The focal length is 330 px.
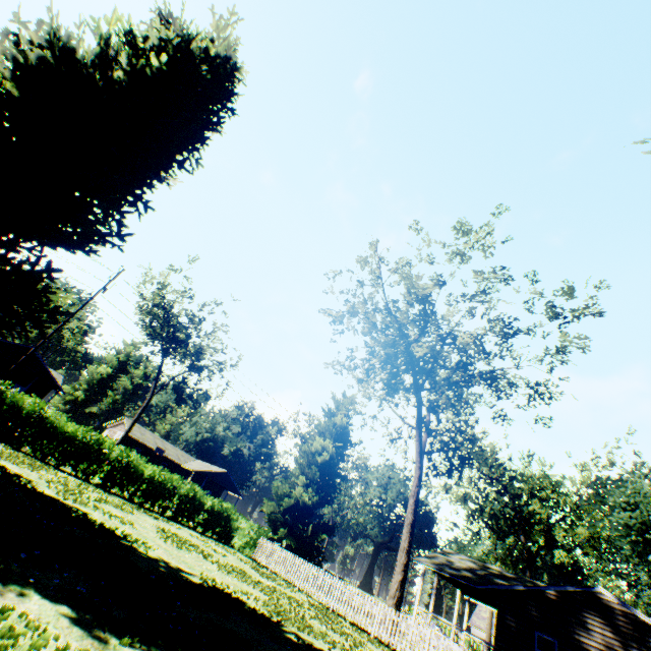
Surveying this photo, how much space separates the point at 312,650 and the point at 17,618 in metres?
7.32

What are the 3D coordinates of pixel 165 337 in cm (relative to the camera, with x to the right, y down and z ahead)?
(-2047, 149, 4159)

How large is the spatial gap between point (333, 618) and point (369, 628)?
2033 millimetres

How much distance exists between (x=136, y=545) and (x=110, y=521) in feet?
7.00

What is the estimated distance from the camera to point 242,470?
225 feet

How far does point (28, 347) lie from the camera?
34594 mm

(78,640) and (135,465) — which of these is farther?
(135,465)

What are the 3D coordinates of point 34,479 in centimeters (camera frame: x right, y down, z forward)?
(-974, 515, 1088)

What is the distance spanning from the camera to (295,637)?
8391 mm

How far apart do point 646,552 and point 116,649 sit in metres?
36.8

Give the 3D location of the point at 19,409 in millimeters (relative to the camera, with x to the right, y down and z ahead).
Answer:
(-14893, 4089, 15859)

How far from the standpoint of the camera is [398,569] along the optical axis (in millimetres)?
17422

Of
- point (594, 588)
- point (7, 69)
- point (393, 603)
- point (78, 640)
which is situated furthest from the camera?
point (594, 588)

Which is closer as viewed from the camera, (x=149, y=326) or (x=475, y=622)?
(x=149, y=326)

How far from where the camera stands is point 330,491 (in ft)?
99.8

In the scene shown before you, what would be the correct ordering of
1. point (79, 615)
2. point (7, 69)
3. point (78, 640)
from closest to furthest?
point (78, 640), point (79, 615), point (7, 69)

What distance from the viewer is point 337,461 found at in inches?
1199

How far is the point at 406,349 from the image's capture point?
74.9 ft

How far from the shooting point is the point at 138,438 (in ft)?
159

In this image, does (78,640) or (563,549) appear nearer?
(78,640)

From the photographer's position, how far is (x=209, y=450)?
69.7 m

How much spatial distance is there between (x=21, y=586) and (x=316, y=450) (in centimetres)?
2755

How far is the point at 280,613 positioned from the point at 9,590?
834 cm
